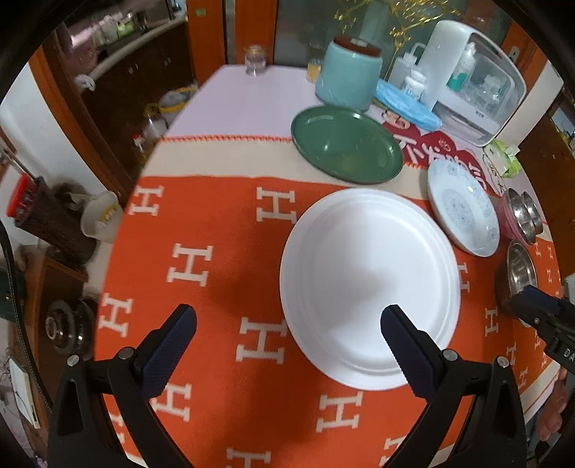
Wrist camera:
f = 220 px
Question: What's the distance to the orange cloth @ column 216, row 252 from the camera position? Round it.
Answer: approx. 23 cm

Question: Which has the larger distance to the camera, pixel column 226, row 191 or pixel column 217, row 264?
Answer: pixel column 226, row 191

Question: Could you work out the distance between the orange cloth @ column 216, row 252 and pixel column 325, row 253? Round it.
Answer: approx. 12 cm

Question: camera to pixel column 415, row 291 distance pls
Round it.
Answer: approx. 23 cm

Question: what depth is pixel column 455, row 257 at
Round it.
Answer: approx. 25 cm

